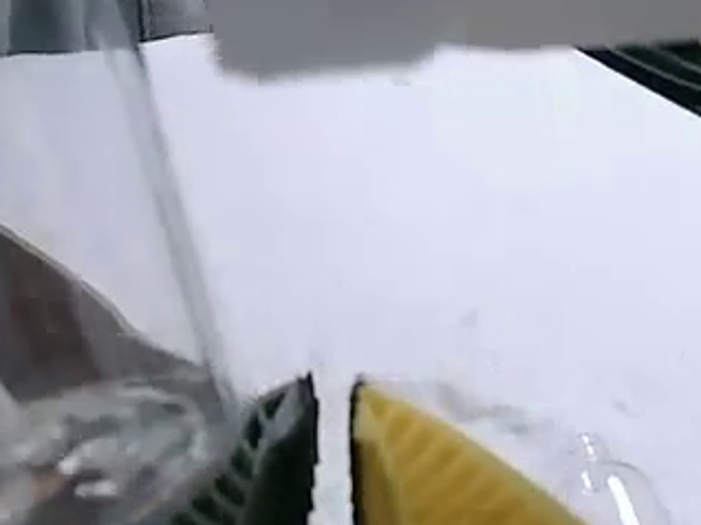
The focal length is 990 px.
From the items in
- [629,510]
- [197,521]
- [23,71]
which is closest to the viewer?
[197,521]

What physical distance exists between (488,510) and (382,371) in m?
0.311

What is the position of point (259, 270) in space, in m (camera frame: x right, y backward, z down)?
(-0.041, -0.454, 0.003)

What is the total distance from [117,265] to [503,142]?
0.876 ft

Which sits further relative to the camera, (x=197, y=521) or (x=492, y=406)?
(x=492, y=406)

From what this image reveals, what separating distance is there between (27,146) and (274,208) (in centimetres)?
12.1

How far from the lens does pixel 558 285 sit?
0.492 meters

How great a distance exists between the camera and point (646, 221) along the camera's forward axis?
0.559 meters

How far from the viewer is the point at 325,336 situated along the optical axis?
0.427 metres

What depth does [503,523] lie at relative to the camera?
0.344 feet

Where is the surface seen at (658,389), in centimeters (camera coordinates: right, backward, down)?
(13.8, -44.4, 5.7)

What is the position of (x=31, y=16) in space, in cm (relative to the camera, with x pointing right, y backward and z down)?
(-17.5, -55.1, -13.6)

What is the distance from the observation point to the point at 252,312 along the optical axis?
43.0 centimetres

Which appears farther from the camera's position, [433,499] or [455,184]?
[455,184]

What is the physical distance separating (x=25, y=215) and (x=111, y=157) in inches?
2.52

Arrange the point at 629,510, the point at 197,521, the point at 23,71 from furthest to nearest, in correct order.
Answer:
1. the point at 23,71
2. the point at 629,510
3. the point at 197,521

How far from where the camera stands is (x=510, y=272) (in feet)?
1.614

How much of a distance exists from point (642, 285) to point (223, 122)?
0.795 ft

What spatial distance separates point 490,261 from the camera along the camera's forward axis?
49.8cm

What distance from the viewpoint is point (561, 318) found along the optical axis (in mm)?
471

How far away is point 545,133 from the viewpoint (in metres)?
0.626

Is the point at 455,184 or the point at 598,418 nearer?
the point at 598,418

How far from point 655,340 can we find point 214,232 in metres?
0.215
